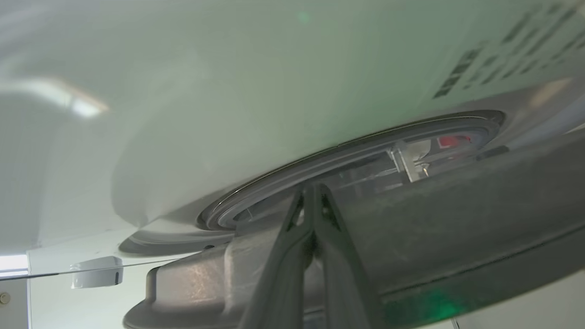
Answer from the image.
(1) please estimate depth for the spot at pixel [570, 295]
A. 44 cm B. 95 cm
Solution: A.
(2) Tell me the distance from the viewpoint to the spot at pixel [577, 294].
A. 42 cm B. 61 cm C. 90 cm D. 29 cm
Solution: A.
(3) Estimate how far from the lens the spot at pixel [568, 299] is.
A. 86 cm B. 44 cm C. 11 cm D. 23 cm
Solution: B.
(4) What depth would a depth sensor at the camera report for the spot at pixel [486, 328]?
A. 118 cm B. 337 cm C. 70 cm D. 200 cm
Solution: C.
